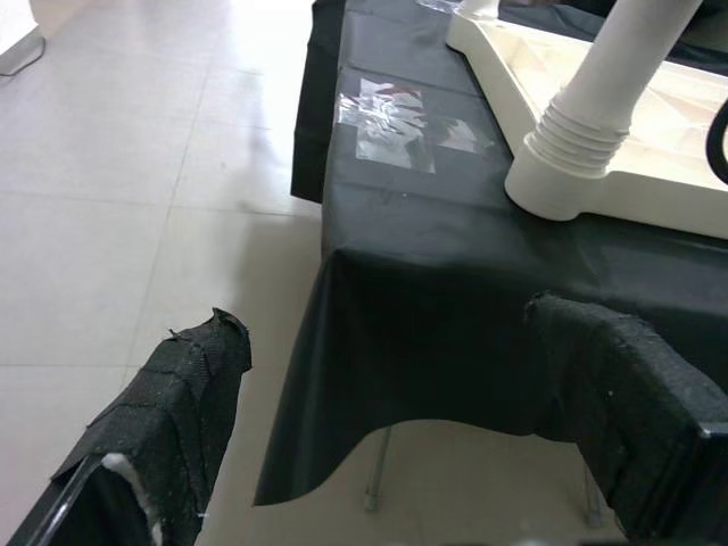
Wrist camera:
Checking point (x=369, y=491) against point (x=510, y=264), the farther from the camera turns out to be point (x=369, y=491).
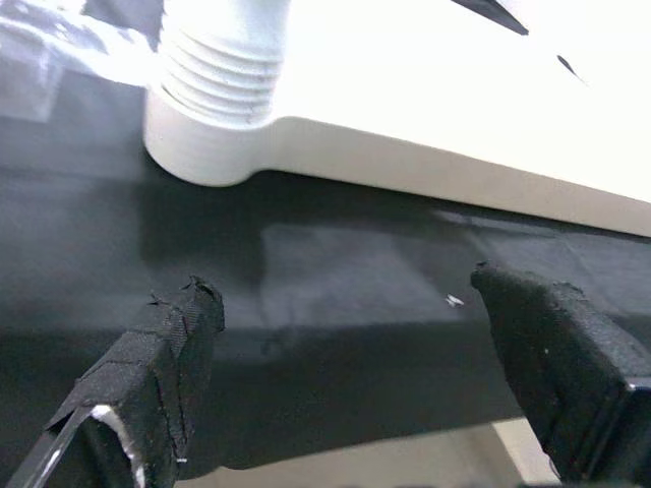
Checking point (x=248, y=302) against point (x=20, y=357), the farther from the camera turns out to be point (x=248, y=302).
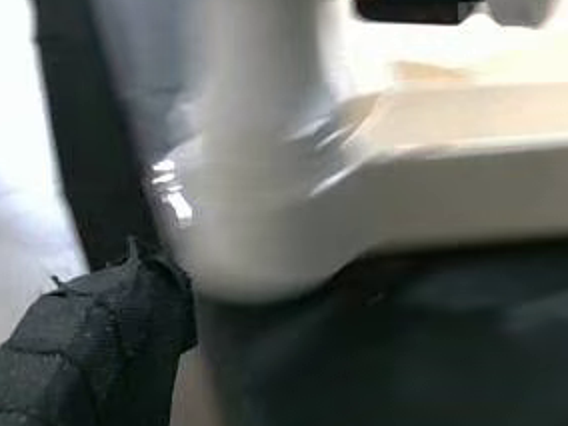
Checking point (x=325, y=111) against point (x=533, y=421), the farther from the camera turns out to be point (x=325, y=111).
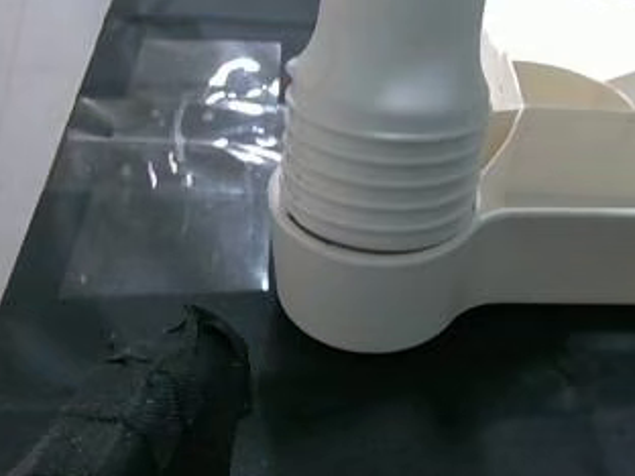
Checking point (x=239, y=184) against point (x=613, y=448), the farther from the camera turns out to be point (x=239, y=184).
